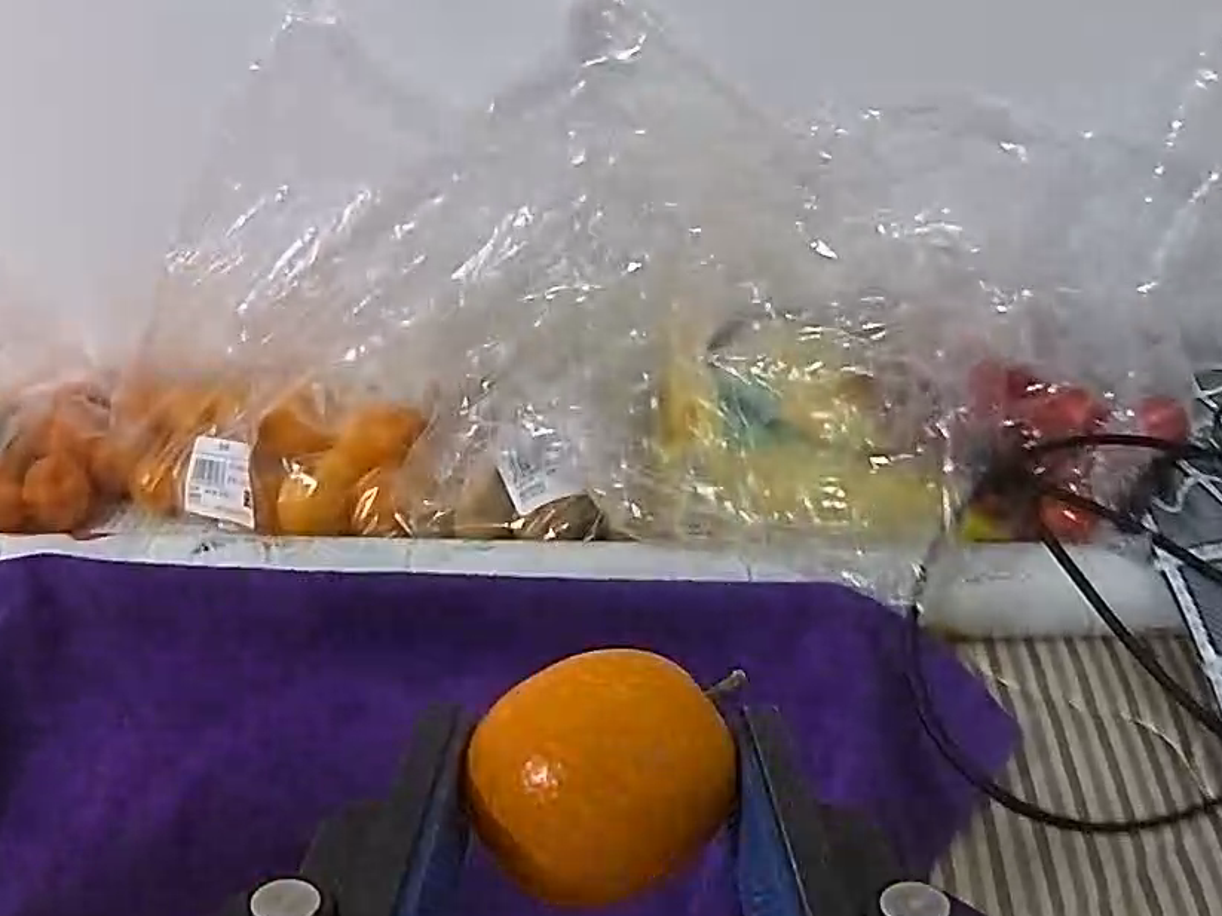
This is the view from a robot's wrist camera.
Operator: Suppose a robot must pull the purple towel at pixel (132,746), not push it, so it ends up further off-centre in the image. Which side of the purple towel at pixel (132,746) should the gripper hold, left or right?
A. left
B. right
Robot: A
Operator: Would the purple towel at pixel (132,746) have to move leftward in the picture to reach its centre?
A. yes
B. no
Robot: B
